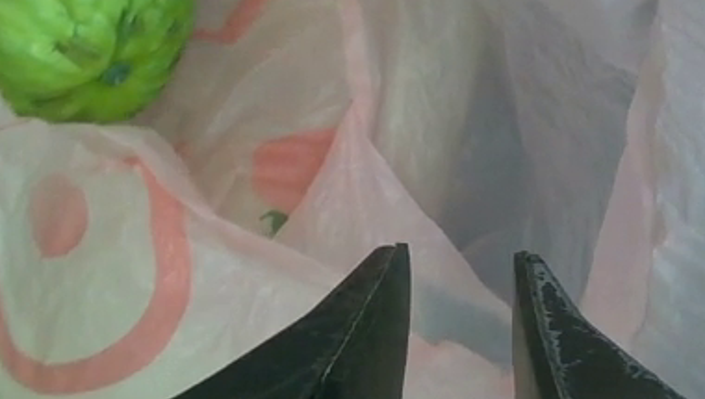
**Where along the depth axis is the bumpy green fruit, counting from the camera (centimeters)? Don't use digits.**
twenty-five centimetres

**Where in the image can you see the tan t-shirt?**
not found

